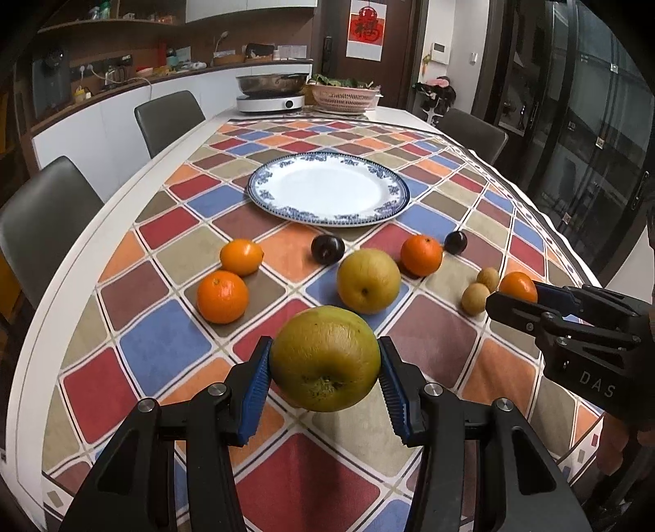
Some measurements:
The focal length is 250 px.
Q: Give me the depth of the spot at pixel (303, 386).
A: Around 9.1cm.
Q: What is the depth value of the spot at pixel (132, 209)?
A: Around 28.8cm.
Q: If I'm looking through this camera, how far away is the spot at pixel (330, 254)?
A: Around 21.7cm.
